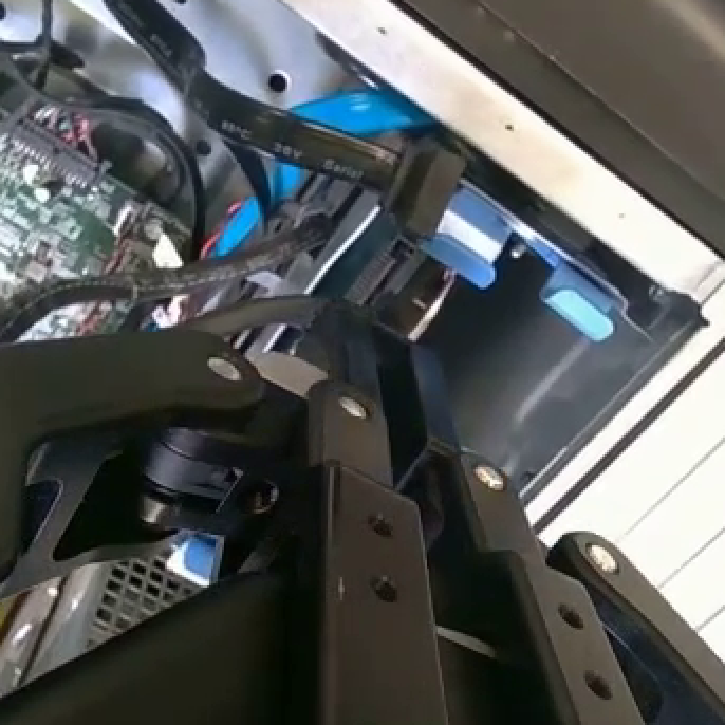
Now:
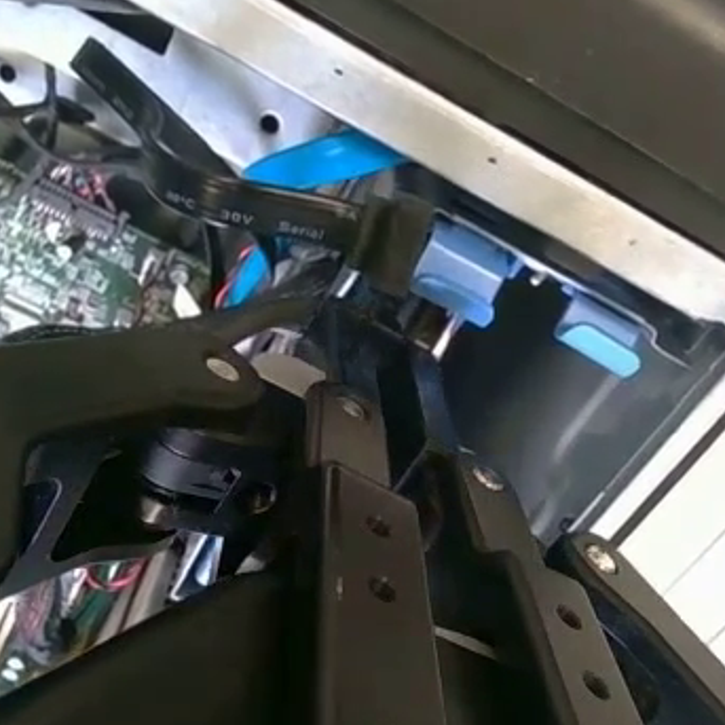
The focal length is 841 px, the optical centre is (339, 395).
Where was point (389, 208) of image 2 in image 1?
[426, 156]
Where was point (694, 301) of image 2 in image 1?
[668, 274]
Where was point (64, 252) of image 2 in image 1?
[41, 195]
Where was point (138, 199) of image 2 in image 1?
[122, 149]
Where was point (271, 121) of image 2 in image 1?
[279, 80]
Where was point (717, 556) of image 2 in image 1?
[632, 541]
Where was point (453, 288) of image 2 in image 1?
[459, 247]
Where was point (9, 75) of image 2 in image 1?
out of view
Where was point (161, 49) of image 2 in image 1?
out of view
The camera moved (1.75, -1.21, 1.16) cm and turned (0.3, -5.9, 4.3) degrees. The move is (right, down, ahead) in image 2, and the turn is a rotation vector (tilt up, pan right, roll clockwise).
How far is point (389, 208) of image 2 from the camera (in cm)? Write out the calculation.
Same point in image 1: (426, 156)
Lens distortion: small
Corrected for the turn = (426, 156) rotated by (-0.3, 5.9, -4.3) degrees = (496, 148)
Shift in x = 496 − 389 = 107 px
Pixels from centre = 496 − 339 = 157 px
Depth = (focal length × move right − pixels from centre × move ahead) / shift = (841 × 1.75 − 157 × 1.16) / 107 = (1471.75 − 182.12) / 107 = 1289.63 / 107 = 12.1 cm
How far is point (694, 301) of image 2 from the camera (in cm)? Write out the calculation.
Same point in image 1: (668, 274)
Lens distortion: small
Corrected for the turn = (668, 274) rotated by (-0.3, 5.9, -4.3) degrees = (761, 244)
Shift in x = 761 − 694 = 67 px
Pixels from centre = 761 − 339 = 422 px
Depth = (focal length × move right − pixels from centre × move ahead) / shift = (841 × 1.75 − 422 × 1.16) / 67 = (1471.75 − 489.52) / 67 = 982.23 / 67 = 14.7 cm
